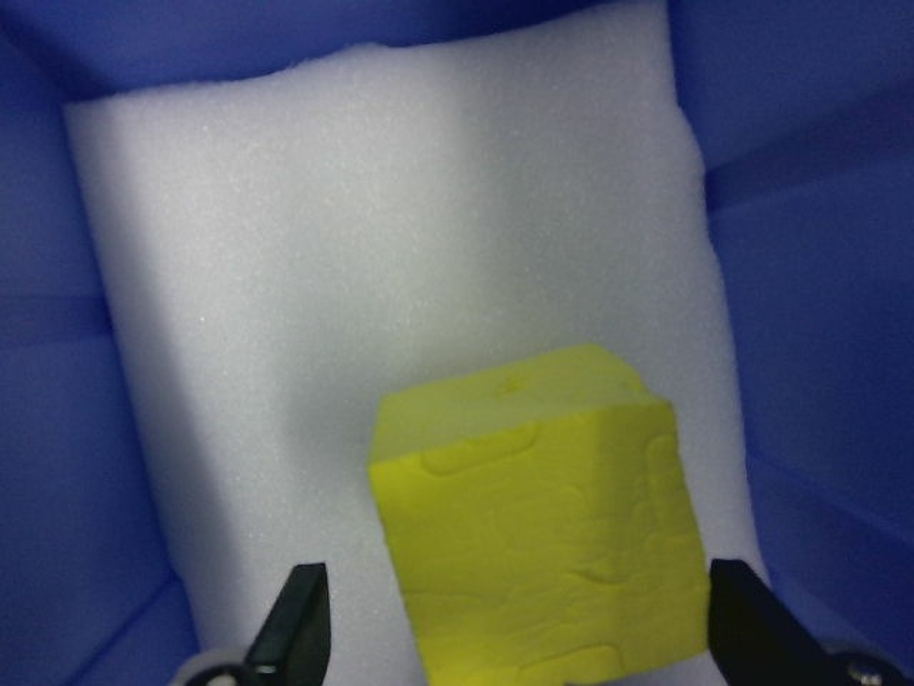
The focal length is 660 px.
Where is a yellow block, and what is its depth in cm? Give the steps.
Pixel: (534, 528)
Opposite edges: (392, 561), (687, 490)
Span in the image = √((687 − 392)² + (561 − 490)²) = 303 px
Real span ≈ 6.0 cm
Depth = focal length × real span / span in the image = 660 × 6.0 / 303 = 13.1 cm
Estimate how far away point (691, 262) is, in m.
0.186
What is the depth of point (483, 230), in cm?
18.4
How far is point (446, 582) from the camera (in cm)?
13.0
